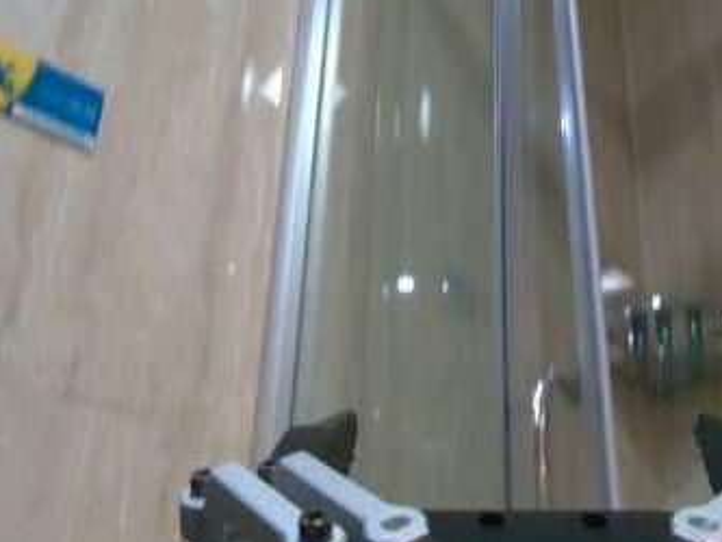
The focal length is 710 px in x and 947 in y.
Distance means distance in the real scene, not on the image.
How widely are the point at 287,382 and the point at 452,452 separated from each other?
1.038 feet

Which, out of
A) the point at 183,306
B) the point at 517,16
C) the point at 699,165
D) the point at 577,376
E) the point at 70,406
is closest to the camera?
the point at 577,376

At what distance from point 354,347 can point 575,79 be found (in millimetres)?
339

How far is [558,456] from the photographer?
0.54 m

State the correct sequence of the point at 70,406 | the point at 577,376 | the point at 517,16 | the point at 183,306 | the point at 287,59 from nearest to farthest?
1. the point at 577,376
2. the point at 517,16
3. the point at 70,406
4. the point at 183,306
5. the point at 287,59

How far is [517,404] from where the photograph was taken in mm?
577

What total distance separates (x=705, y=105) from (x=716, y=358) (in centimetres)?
46.5

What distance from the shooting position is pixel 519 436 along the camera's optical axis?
0.57 metres

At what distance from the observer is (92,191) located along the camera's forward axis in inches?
33.89

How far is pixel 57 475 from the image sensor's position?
77.3cm

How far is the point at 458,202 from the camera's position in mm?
713

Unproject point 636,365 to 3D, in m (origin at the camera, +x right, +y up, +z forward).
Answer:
(0.567, -0.147, 1.394)

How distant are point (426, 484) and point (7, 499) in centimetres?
39.6

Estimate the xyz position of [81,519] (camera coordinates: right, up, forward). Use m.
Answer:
(-0.269, -0.181, 0.774)

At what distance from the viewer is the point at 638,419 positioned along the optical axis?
1411 mm

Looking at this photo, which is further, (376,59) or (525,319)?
(376,59)

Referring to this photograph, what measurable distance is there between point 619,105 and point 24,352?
1359mm

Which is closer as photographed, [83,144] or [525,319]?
[525,319]

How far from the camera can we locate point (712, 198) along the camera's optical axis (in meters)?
1.43

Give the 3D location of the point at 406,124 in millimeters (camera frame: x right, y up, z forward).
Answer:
(57, 133, 843)

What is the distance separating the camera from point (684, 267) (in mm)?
1462

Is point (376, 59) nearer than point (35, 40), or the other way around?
point (35, 40)

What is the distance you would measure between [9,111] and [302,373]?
0.38m
